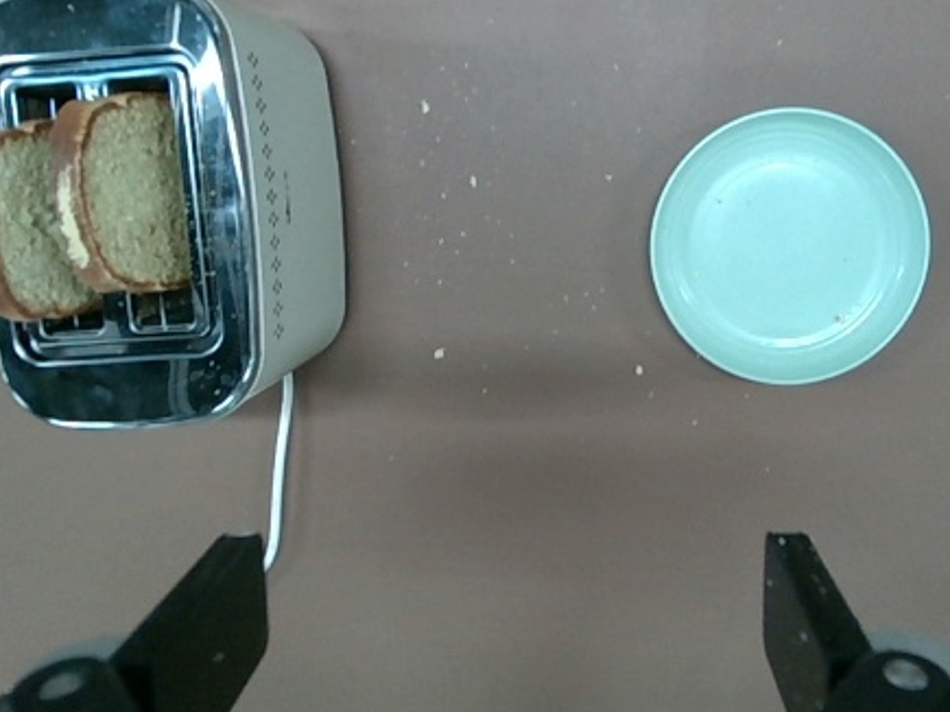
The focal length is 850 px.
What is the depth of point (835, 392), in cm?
63.5
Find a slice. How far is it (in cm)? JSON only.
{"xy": [119, 186], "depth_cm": 43.8}
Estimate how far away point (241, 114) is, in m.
0.463
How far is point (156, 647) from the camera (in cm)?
11.4
